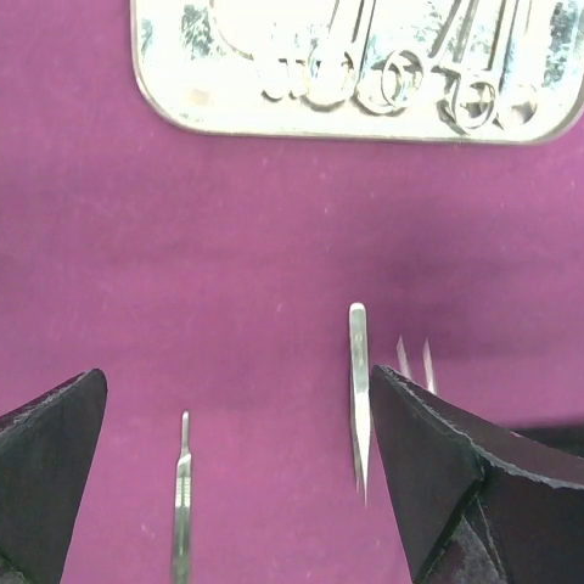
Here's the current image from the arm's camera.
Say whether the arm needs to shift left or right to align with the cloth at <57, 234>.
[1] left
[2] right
1
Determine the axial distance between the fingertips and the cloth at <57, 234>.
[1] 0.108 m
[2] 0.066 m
1
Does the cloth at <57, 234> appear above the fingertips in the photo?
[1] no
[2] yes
2
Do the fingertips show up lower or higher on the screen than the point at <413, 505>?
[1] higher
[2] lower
1
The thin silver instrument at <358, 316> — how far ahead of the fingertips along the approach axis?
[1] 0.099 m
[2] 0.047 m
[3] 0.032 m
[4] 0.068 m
1
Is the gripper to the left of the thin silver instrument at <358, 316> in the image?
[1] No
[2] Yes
2
